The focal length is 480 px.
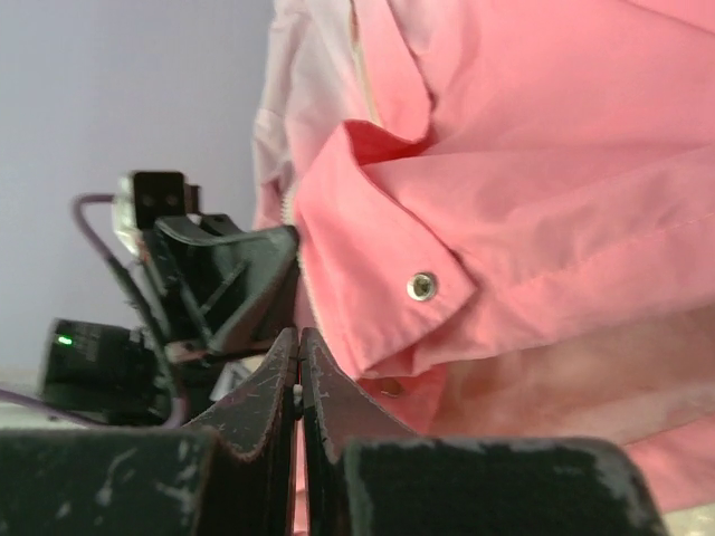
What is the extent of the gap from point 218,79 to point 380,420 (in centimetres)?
81.6

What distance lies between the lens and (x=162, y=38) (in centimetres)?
74.9

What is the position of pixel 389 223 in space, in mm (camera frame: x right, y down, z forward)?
(13, -18, 200)

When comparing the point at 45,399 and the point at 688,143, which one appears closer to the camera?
the point at 688,143

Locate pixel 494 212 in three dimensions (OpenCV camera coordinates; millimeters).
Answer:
(48, -19, 174)

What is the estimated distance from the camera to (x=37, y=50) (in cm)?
67.1

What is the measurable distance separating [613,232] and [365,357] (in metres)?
0.092

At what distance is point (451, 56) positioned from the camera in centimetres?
31.4

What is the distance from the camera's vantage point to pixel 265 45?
820 millimetres

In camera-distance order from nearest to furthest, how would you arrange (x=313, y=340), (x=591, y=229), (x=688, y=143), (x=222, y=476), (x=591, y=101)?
(x=222, y=476), (x=313, y=340), (x=591, y=229), (x=688, y=143), (x=591, y=101)

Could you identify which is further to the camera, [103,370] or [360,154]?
[103,370]

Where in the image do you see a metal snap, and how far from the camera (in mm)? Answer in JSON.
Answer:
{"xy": [419, 286], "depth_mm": 185}

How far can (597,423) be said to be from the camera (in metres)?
0.189

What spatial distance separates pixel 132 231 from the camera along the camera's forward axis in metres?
0.324

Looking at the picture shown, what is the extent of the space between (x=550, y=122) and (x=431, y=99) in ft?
0.357

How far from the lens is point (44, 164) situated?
0.671 meters

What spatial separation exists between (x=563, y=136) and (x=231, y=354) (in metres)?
0.204

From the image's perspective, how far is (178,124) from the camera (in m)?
0.756
